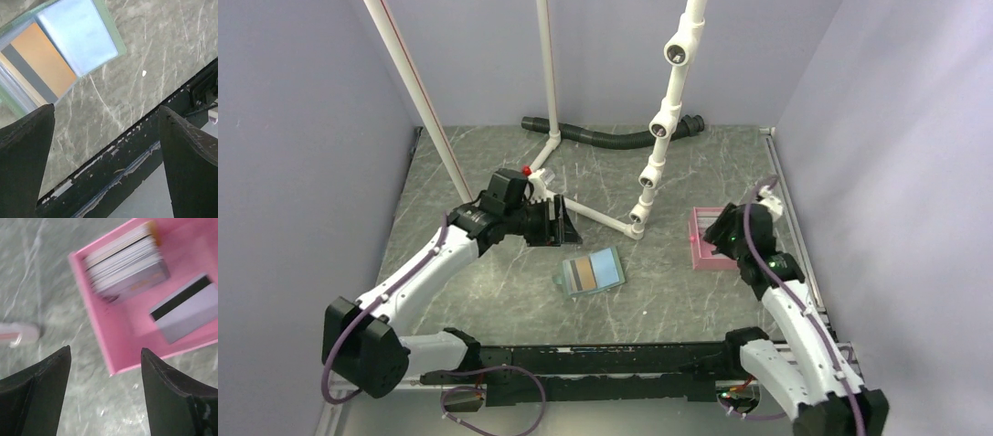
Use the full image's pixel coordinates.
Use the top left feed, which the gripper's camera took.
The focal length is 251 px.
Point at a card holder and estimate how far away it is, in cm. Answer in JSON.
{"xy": [77, 27], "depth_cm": 28.6}
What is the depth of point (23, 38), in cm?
25.6
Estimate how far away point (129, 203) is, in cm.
45.3
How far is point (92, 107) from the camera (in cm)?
35.6
